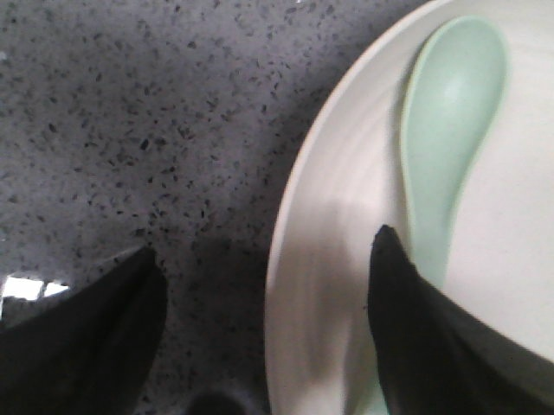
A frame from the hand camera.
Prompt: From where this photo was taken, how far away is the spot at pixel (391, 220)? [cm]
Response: ~14.9 cm.

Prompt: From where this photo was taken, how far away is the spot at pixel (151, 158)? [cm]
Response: ~13.8 cm.

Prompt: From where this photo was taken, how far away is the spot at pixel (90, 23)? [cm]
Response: ~13.6 cm.

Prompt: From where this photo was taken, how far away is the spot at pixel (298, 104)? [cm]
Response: ~15.2 cm.

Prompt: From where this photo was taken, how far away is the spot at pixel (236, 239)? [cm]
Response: ~14.3 cm.

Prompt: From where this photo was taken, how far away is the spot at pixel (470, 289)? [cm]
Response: ~16.1 cm.

